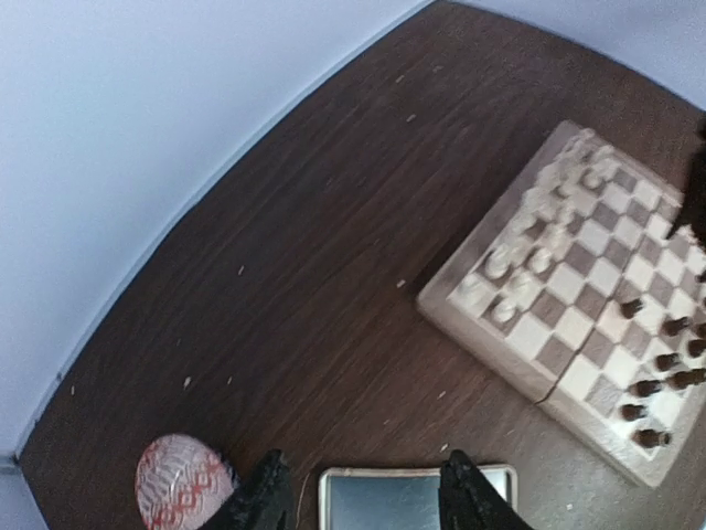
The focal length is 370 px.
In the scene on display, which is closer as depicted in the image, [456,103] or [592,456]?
[592,456]

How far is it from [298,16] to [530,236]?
425 millimetres

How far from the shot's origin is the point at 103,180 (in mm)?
360

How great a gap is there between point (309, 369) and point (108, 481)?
0.305 metres

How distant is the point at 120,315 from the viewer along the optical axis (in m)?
0.417

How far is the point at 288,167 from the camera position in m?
0.449

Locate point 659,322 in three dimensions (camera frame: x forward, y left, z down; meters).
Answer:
(0.268, -0.275, 0.044)

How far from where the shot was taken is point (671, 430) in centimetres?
23.1

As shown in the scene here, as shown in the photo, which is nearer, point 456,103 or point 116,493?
point 116,493

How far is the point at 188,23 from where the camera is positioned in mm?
327

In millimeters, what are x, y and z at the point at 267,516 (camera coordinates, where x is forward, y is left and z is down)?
(70, 22, 54)

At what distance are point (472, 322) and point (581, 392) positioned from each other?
0.376 feet

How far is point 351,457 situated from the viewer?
0.306 m

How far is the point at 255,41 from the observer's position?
411 millimetres

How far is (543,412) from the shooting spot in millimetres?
288

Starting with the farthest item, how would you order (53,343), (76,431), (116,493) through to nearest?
1. (53,343)
2. (76,431)
3. (116,493)

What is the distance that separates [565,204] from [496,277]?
110 millimetres

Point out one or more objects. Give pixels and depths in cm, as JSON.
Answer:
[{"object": "board", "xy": [574, 342], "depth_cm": 28.1}, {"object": "silver tray", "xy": [413, 504], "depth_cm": 27.8}, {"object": "pink patterned bowl", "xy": [178, 486], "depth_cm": 30.3}]
